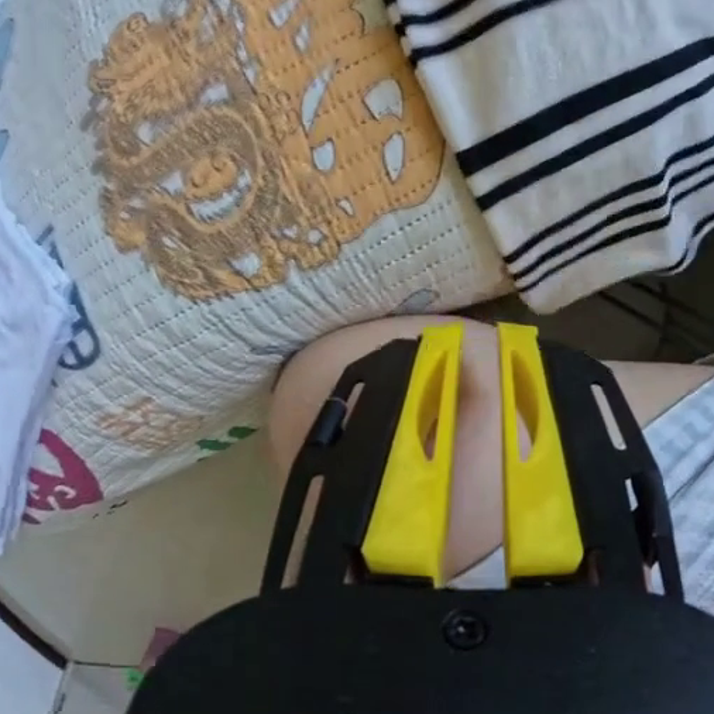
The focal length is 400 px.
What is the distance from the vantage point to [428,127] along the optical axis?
144 millimetres

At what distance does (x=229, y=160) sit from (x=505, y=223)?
0.412ft

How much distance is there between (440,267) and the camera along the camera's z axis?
0.598 feet

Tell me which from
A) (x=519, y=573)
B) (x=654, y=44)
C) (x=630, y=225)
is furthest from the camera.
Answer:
(x=630, y=225)

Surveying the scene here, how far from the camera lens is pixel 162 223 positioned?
0.547 ft

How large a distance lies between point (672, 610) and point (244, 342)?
0.194 m

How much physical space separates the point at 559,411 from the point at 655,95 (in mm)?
170

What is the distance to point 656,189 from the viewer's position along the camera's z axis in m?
0.150

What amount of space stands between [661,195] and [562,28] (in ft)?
0.335

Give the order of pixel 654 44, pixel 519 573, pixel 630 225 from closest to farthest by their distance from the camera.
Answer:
pixel 519 573
pixel 654 44
pixel 630 225

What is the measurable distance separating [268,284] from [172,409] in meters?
0.101

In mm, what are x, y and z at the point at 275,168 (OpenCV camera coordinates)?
(-38, -77, 158)

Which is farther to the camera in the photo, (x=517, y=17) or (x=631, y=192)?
(x=631, y=192)

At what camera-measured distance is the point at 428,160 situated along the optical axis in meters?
0.150

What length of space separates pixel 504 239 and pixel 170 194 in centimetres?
15.3

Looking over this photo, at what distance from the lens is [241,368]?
21.4 centimetres

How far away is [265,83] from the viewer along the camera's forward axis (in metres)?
0.143

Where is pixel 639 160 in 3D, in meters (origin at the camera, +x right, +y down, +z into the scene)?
(0.133, -0.097, 0.142)

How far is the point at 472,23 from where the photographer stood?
0.120m

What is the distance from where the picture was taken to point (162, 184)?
0.160 m

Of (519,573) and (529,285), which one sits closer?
(519,573)

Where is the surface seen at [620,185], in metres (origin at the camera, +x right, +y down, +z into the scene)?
(0.125, -0.085, 0.151)

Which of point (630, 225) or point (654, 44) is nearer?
point (654, 44)
